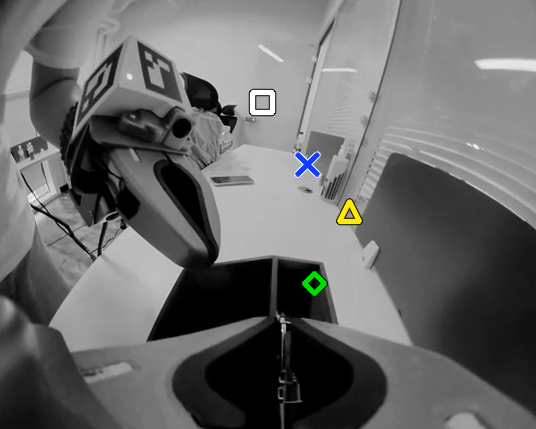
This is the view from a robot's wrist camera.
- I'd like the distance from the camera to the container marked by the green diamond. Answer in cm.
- 17.3 cm
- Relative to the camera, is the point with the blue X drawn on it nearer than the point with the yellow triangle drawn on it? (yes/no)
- no
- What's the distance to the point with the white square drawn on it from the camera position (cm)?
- 221.4 cm
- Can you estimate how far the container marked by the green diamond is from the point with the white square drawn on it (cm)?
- 267.9 cm
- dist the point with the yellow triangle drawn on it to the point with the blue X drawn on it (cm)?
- 73.2 cm
